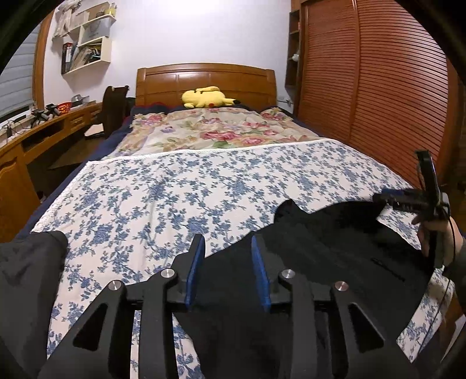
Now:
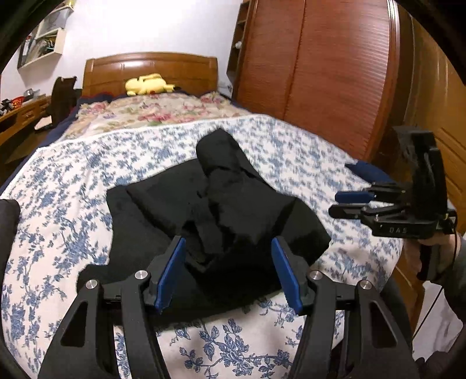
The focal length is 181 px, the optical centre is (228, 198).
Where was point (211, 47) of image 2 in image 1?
[267, 59]
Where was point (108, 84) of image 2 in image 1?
[163, 94]
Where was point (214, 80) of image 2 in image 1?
[273, 94]
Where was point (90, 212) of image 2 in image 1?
[160, 264]
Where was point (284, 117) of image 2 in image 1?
[349, 139]
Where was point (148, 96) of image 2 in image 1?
[206, 109]
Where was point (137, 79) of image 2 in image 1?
[194, 91]
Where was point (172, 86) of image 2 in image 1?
[231, 100]
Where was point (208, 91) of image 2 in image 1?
[269, 107]
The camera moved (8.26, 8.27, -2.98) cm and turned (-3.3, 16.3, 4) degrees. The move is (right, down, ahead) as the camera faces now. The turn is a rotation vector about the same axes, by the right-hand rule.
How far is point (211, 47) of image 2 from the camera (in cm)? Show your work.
Match in image 1: (267, 59)
Lens distortion: too large to triangulate
Depth ≈ 151.9 cm
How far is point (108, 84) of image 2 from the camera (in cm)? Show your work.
Match in image 1: (163, 94)
Lens distortion: too large to triangulate
Depth ≈ 118.4 cm
